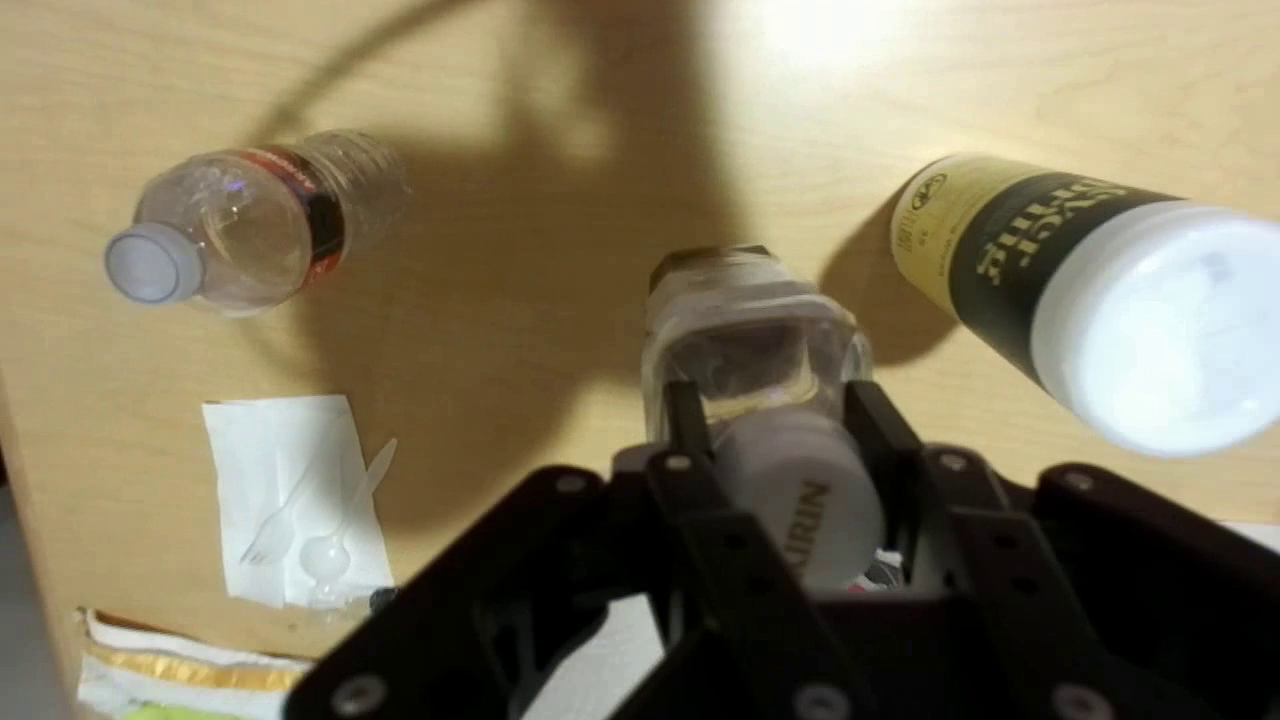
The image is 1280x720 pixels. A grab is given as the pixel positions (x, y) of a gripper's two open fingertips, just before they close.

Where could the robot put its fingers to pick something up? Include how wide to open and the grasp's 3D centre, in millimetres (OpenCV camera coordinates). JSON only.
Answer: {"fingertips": [[76, 203], [282, 324]], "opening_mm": 81, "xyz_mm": [-173, -36, 274]}

